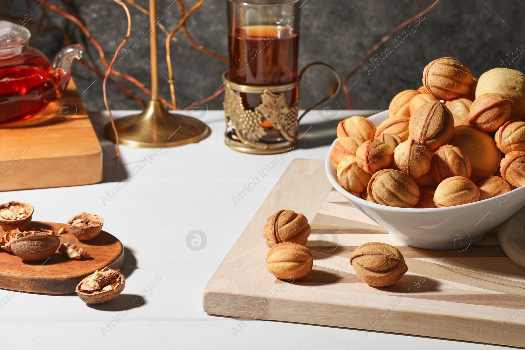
Q1. How far off is the ornate filigree holder at (x=265, y=115) from whoever took this picture, in cm? Answer in JSON.
A1. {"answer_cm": 77.8}

Q2. How far away does the surface at (x=484, y=175) sit from the point where this was shot, in cm? Answer in JSON.
A2. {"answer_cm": 60.4}

Q3. Say the depth of the surface at (x=404, y=292). (Unit: cm) Answer in JSON.
A3. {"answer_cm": 58.0}

Q4. Are the camera and the candlestick base separated by more than 59 centimetres? Answer in JSON.
A4. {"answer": true}

Q5. So how far away from us is the surface at (x=25, y=253) in this picture, in cm? Answer in JSON.
A5. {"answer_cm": 59.6}

